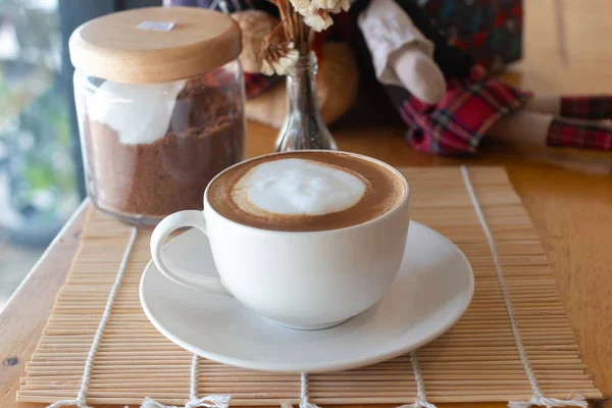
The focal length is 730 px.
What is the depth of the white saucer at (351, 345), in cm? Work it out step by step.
Edge pixels: (141, 305), (473, 293)
Real size ≈ 23.1 cm
Size in pixels = √((473 − 141)² + (305 − 293)²) = 332 px
Distance = focal length × real size / size in pixels = 730 × 23.1 / 332 = 50.8 cm
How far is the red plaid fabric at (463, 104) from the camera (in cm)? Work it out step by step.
Edge pixels: (413, 147), (528, 92)
Real size ≈ 15.2 cm
Size in pixels = √((528 − 413)² + (147 − 92)²) = 127 px
Distance = focal length × real size / size in pixels = 730 × 15.2 / 127 = 87.4 cm
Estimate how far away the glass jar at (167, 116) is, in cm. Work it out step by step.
Edge pixels: (154, 6), (153, 225)
Real size ≈ 20.3 cm
Size in pixels = √((154 − 153)² + (225 − 6)²) = 219 px
Distance = focal length × real size / size in pixels = 730 × 20.3 / 219 = 67.7 cm
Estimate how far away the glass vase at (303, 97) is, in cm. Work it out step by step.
Edge pixels: (302, 55), (306, 150)
Real size ≈ 9.8 cm
Size in pixels = √((306 − 302)² + (150 − 55)²) = 95 px
Distance = focal length × real size / size in pixels = 730 × 9.8 / 95 = 75.3 cm
